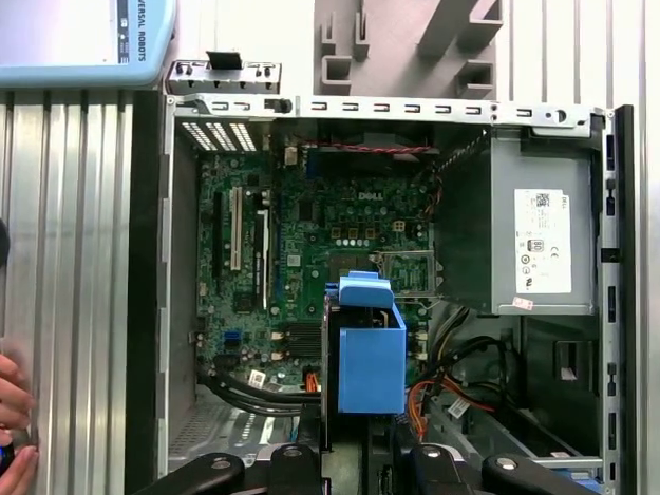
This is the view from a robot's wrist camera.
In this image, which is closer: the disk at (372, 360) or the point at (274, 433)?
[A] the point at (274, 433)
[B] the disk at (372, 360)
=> [B]
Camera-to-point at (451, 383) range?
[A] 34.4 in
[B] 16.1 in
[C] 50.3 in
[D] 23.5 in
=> [B]
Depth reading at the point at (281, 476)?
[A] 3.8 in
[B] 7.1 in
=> [A]
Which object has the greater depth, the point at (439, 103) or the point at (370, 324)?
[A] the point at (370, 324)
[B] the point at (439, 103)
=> [B]
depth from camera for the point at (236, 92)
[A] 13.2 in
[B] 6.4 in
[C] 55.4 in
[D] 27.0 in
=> [A]
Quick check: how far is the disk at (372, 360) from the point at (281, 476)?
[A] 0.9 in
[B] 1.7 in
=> [B]
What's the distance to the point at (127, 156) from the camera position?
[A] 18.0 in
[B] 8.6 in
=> [A]
